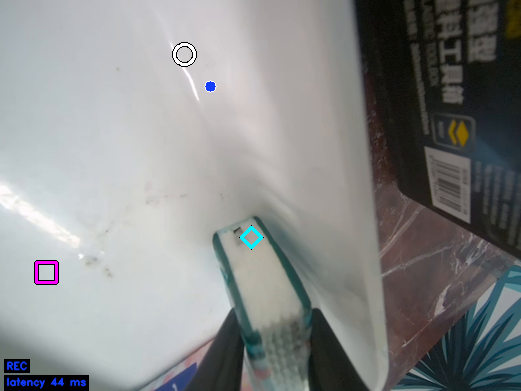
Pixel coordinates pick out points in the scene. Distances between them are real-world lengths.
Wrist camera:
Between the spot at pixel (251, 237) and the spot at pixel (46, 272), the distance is 7.6 cm.
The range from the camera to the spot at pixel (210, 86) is 7.7 cm.
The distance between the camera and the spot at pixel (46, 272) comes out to 8.6 cm.
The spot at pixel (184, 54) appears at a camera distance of 7.1 cm.
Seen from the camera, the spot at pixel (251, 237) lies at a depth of 9.7 cm.
